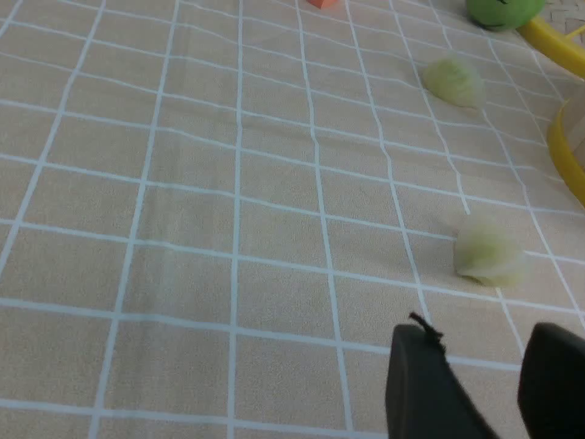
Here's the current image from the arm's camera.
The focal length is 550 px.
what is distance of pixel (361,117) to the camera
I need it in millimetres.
roughly 386 millimetres
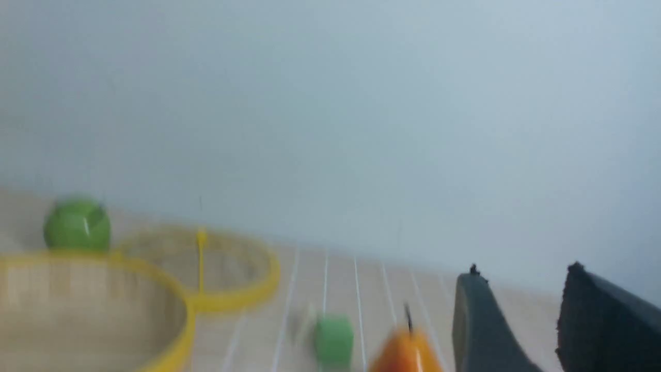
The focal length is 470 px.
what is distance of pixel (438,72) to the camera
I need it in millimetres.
roughly 663 millimetres
